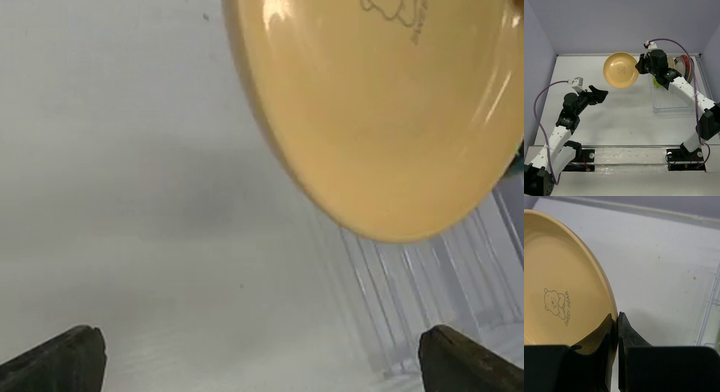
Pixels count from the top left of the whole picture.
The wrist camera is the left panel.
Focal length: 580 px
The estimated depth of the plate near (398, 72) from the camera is 0.234 m.
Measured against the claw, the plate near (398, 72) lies right.
